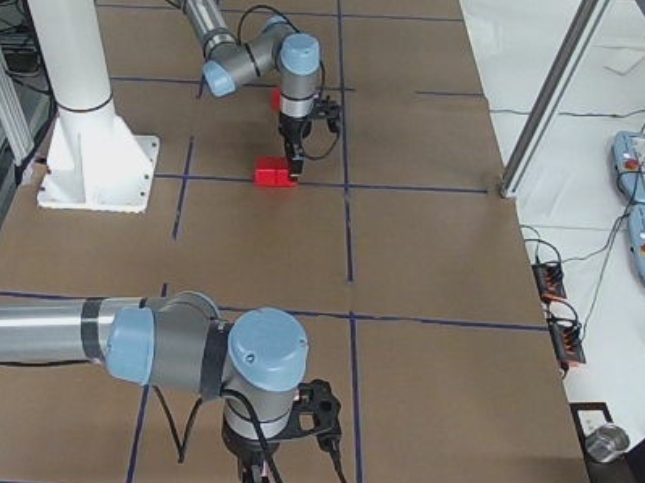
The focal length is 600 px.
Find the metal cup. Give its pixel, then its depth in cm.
(605, 445), 108.5 cm
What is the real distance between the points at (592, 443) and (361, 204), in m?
0.71
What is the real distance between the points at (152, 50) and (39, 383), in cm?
114.8
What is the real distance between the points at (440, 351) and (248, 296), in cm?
40.7
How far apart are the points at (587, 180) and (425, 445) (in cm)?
103.1
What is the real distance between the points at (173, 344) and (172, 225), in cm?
86.3
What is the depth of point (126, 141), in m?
1.38
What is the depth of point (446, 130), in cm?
159.2
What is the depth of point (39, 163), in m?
1.46
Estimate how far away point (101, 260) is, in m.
1.32
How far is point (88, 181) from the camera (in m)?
1.38
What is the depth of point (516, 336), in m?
1.21
